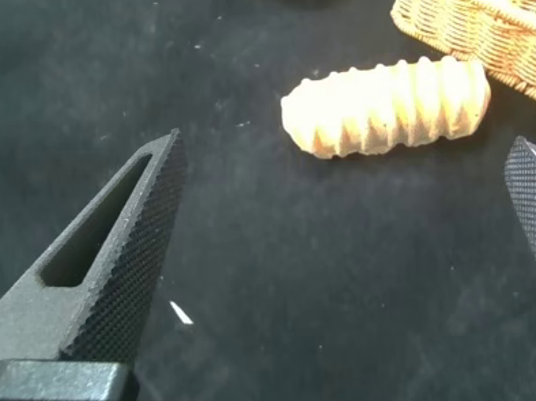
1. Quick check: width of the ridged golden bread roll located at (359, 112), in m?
0.059 m.
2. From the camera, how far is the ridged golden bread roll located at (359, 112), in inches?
11.8 in.
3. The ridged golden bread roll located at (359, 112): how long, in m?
0.139 m.
